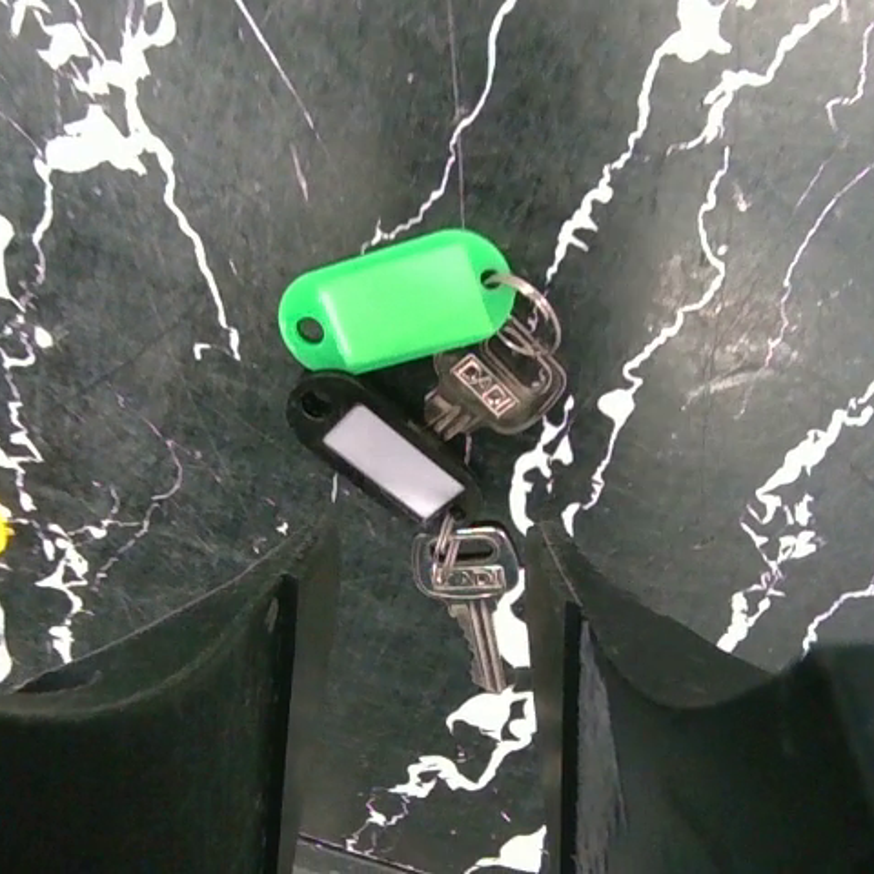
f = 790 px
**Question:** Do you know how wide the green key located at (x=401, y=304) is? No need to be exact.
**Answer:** ~2 cm

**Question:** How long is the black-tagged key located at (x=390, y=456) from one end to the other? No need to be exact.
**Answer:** ~5 cm

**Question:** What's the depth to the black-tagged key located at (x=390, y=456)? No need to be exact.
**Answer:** ~17 cm

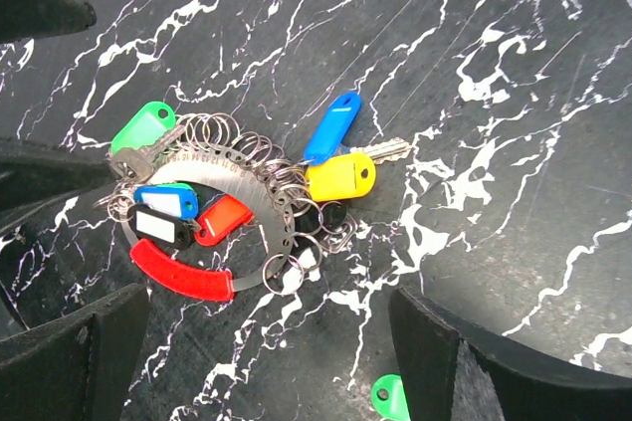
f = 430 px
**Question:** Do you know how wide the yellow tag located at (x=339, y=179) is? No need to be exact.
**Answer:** ~2 cm

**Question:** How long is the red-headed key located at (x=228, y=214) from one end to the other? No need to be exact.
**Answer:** ~4 cm

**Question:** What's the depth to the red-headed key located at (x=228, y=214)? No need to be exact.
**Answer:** ~26 cm

